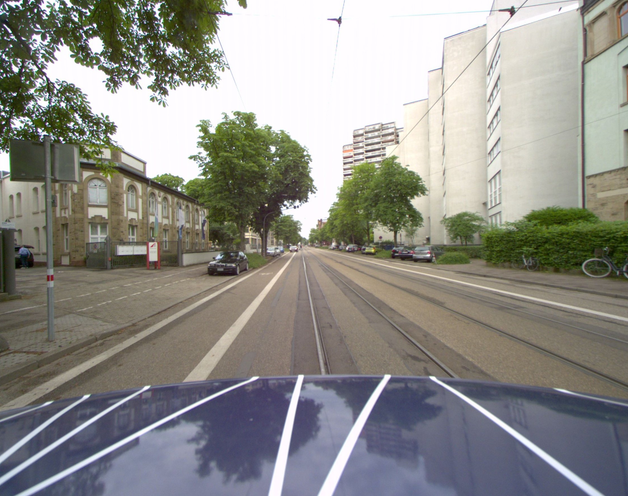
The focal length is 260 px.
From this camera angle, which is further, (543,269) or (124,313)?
(543,269)

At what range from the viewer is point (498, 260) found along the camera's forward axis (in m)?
15.6

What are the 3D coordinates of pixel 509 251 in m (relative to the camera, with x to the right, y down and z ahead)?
(10.59, 0.21, 14.50)

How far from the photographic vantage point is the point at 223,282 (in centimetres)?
1241

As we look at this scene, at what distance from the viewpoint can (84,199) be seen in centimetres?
1852

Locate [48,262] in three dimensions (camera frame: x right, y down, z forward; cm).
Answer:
(-2260, 120, 2062)

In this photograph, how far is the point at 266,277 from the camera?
14.1 metres

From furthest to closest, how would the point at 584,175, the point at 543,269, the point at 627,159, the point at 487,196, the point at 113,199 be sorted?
the point at 487,196
the point at 113,199
the point at 584,175
the point at 627,159
the point at 543,269

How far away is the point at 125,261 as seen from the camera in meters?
17.3

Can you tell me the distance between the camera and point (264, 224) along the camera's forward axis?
32445 mm

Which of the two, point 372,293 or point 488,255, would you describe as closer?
point 372,293

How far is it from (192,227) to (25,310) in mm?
28723

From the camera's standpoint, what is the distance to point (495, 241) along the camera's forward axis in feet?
50.7

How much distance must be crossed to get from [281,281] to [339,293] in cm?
410

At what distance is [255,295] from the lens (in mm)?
9026

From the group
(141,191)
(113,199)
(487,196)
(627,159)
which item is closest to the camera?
(627,159)

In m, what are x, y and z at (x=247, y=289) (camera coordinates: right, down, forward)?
(-2.74, 1.68, 10.33)

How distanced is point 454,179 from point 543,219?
1875cm

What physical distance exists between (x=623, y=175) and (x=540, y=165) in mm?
8241

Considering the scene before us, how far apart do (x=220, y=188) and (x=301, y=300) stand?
44.6ft

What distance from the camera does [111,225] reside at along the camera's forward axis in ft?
63.7

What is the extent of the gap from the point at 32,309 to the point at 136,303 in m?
2.52

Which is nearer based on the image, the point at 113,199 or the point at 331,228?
the point at 113,199
